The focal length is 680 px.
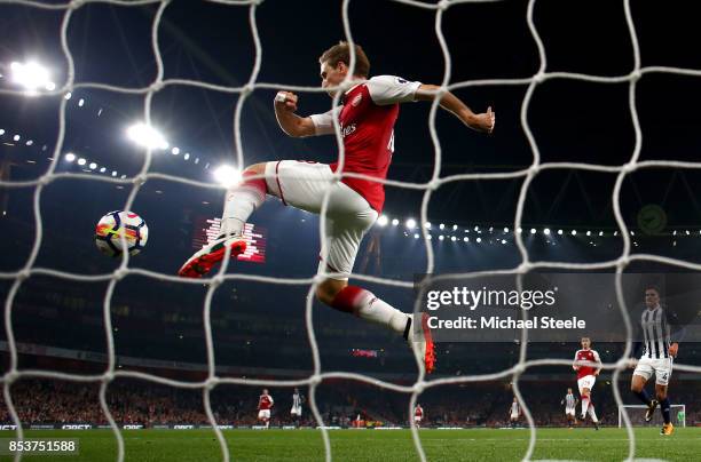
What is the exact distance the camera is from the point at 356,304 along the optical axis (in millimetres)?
3828

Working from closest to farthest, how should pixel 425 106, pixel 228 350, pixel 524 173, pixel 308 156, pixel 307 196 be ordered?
pixel 524 173 → pixel 307 196 → pixel 425 106 → pixel 308 156 → pixel 228 350

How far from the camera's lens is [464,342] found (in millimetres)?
32000

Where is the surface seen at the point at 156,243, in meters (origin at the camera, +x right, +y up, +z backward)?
(-7.99, -0.49, -28.17)

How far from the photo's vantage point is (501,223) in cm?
2314

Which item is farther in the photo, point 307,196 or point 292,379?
point 292,379

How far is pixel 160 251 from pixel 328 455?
89.4 ft

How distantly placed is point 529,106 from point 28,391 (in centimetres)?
1793

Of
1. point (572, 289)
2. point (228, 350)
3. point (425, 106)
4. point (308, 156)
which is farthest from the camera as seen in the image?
point (228, 350)

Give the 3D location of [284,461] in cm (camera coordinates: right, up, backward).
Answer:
(-58, -203, -602)

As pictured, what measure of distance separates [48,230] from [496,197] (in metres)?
15.8

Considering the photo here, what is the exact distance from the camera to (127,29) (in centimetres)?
1344

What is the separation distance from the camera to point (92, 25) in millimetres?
13219

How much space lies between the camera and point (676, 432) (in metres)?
11.4

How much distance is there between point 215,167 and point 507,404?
58.2ft

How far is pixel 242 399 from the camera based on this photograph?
1208 inches

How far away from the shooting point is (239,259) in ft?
86.0

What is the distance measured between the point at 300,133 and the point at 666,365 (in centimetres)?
658

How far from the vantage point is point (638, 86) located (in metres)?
15.6

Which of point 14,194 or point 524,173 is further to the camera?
point 14,194

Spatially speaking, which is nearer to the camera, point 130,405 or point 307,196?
point 307,196

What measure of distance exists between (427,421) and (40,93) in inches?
1154

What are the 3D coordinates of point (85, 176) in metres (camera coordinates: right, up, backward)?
(-1.07, 0.22, -2.77)
